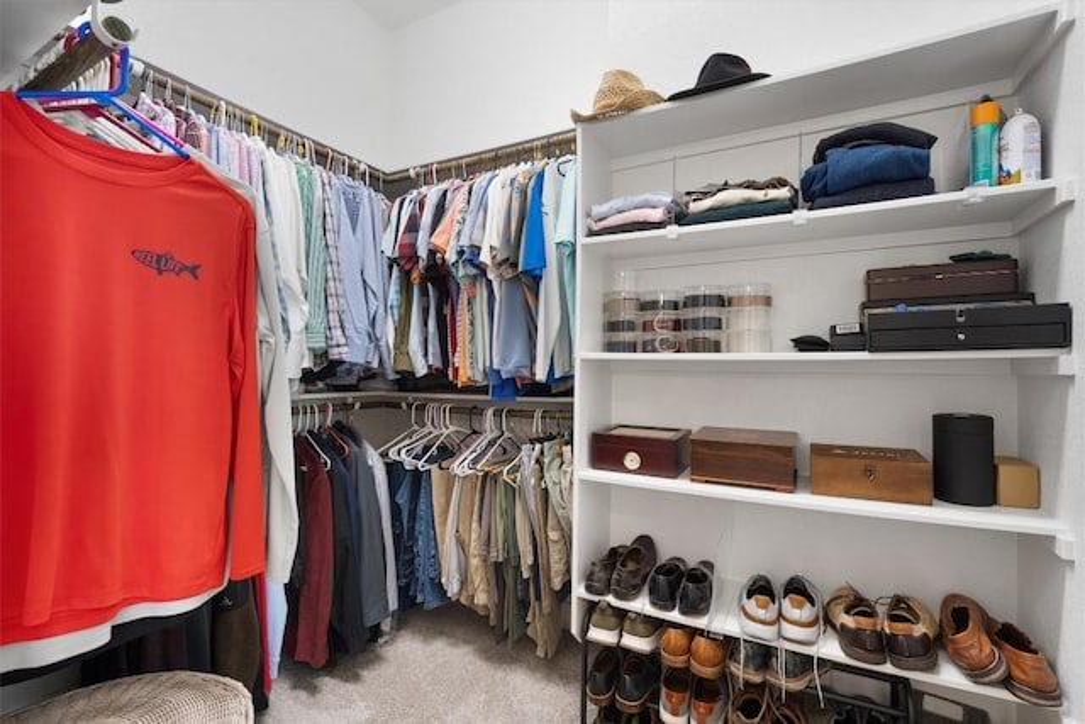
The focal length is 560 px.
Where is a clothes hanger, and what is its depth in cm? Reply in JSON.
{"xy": [109, 99], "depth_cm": 92.2}
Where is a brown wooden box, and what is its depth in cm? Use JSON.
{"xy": [870, 473], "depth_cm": 124.2}
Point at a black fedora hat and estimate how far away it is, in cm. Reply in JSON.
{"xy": [721, 75], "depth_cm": 135.5}
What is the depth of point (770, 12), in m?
1.54
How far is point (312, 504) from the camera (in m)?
1.69
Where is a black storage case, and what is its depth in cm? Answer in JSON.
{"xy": [970, 328], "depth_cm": 112.8}
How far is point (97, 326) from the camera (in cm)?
90.8
